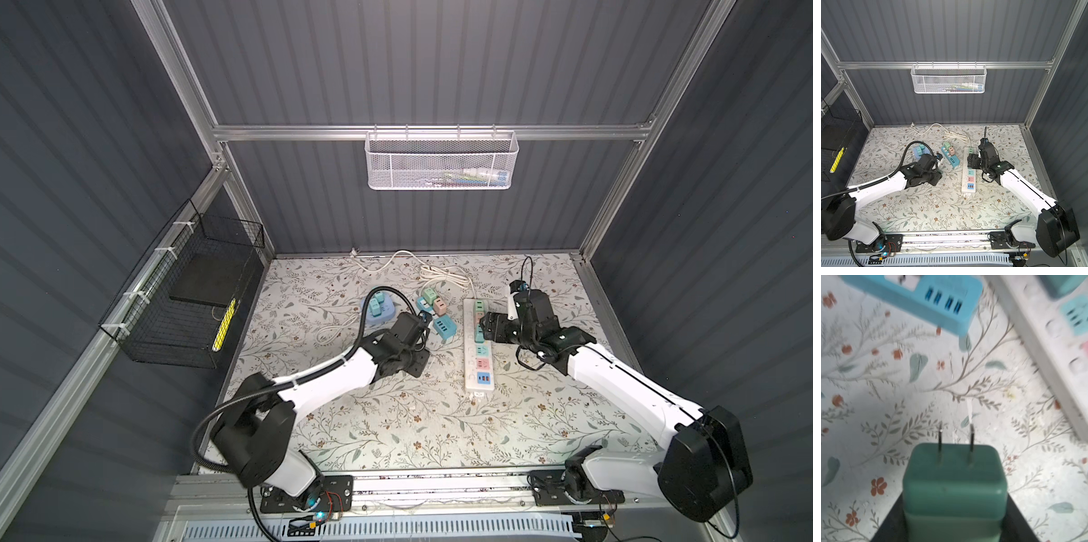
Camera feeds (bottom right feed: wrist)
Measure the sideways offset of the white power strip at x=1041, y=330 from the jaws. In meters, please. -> It's 0.089 m right.
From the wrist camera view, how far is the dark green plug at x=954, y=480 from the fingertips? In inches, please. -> Around 1.3 in to the dark green plug at x=954, y=480.
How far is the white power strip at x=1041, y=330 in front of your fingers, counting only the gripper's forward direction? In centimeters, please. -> Estimated 11.9 cm.
